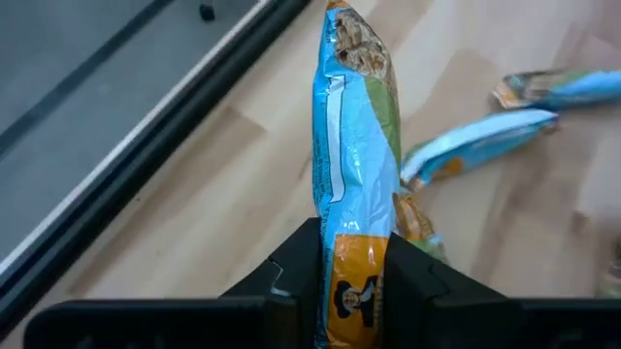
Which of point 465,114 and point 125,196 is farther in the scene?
point 465,114

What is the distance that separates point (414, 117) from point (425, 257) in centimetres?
19.7

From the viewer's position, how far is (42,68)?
1332 millimetres

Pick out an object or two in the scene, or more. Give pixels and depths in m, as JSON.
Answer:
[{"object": "granola bar", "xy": [354, 145], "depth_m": 0.090}]

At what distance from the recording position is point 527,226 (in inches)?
8.69

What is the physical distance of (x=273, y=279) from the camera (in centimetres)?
6.5

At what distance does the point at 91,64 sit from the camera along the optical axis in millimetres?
1331

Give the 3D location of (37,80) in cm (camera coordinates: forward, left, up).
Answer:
(131.1, 116.3, 40.7)

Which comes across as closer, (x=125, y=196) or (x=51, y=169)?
(x=125, y=196)

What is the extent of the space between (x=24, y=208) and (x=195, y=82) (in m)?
1.291

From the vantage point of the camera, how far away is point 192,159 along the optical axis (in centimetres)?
23.9

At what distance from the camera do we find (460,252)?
0.214m

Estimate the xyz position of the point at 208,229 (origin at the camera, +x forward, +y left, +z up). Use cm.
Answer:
(22.0, 7.4, -3.6)

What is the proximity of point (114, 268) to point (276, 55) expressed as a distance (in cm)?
20.6

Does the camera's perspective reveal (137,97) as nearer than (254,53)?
No

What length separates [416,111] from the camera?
0.835 ft

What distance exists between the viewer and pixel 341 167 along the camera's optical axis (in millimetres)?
90

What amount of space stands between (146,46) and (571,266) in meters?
1.587
